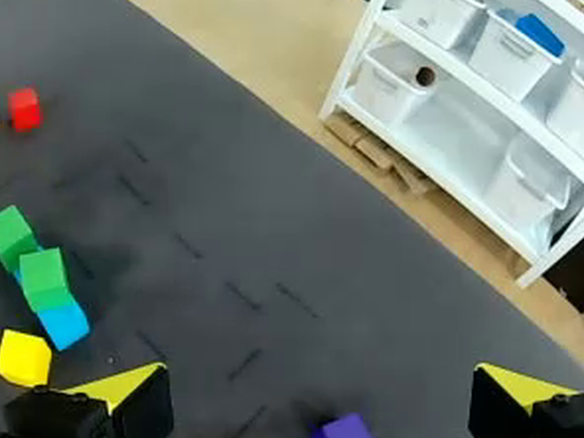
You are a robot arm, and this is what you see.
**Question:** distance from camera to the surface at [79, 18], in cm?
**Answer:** ~53.2 cm.

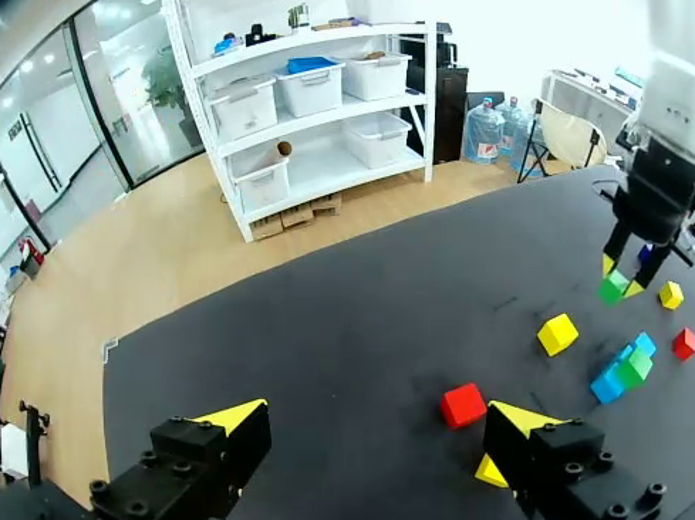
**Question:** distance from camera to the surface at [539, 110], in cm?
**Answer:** ~126.3 cm.

